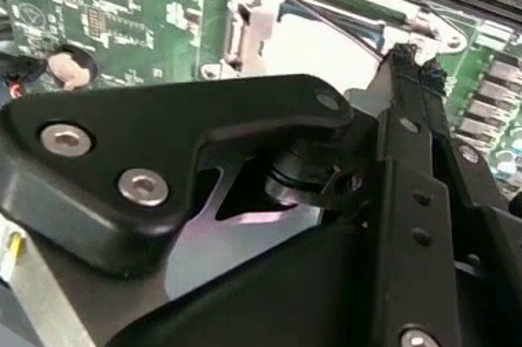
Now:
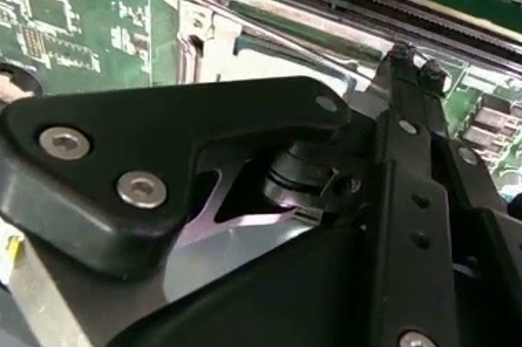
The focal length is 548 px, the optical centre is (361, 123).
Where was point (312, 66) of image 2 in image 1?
[344, 29]
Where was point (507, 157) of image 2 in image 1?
[517, 115]
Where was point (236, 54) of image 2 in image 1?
[280, 20]
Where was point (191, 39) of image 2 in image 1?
[239, 8]
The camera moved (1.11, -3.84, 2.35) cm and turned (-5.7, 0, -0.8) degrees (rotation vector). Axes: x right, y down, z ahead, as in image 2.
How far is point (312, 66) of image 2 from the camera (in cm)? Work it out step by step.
In image 1: (344, 29)
Lens distortion: small
With the camera's turn undone = (344, 29) rotated by (5.7, 0, 0.8) degrees = (345, -29)
Parallax in y = -29 - 66 = -95 px
Pixels from centre = -29 - 123 = -152 px
Depth = (focal length * move down - pixels from centre * move ahead) / parallax = (548 * (-3.84) - (-152) * 2.35) / (-95) = (-2104.32 - (-357.2)) / (-95) = -1747.12 / (-95) = 18.4 cm
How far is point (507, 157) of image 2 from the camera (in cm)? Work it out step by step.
In image 1: (517, 115)
Lens distortion: small
With the camera's turn undone = (517, 115) rotated by (5.7, 0, 0.8) degrees = (518, 62)
Parallax in y = 62 - 157 = -95 px
Pixels from centre = 62 - 123 = -61 px
Depth = (focal length * move down - pixels from centre * move ahead) / parallax = (548 * (-3.84) - (-61) * 2.35) / (-95) = (-2104.32 - (-143.35)) / (-95) = -1960.97 / (-95) = 20.6 cm
